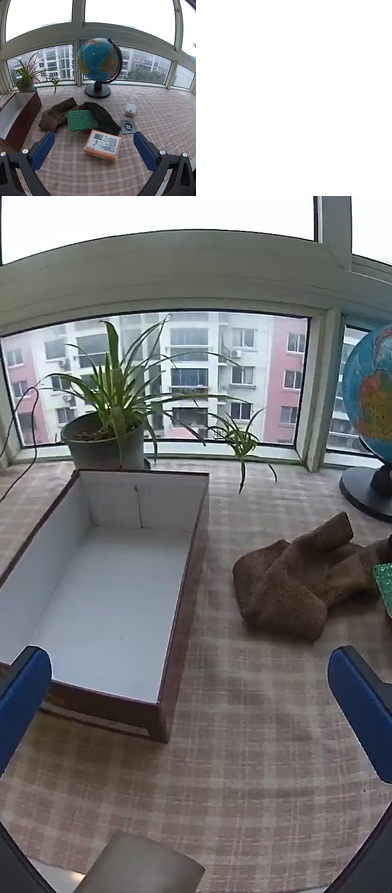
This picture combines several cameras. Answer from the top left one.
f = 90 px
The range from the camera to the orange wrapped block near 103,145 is 0.269 m.
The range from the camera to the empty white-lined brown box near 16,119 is 0.247 m.
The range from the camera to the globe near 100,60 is 0.379 m.
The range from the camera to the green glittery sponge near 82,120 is 0.326 m.
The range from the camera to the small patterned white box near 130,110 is 0.447 m.
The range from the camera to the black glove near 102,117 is 0.358 m.
